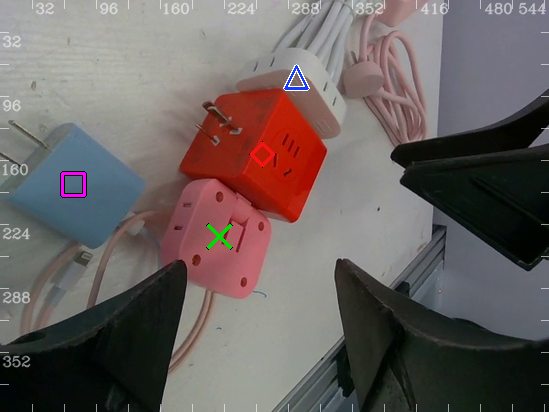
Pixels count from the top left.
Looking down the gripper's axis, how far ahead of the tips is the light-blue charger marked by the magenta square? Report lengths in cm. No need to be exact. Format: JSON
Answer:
{"value_cm": 2}
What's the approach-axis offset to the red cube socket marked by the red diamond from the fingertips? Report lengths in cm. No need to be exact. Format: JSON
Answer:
{"value_cm": 6}
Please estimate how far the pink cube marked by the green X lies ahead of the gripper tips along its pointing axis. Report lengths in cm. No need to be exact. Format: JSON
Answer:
{"value_cm": 3}
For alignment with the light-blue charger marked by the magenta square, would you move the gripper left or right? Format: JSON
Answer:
{"value": "left"}
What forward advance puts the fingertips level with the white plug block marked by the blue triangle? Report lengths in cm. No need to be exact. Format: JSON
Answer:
{"value_cm": 9}
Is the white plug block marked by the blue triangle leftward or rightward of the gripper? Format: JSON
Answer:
{"value": "right"}
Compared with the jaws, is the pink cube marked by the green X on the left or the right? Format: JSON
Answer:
{"value": "left"}
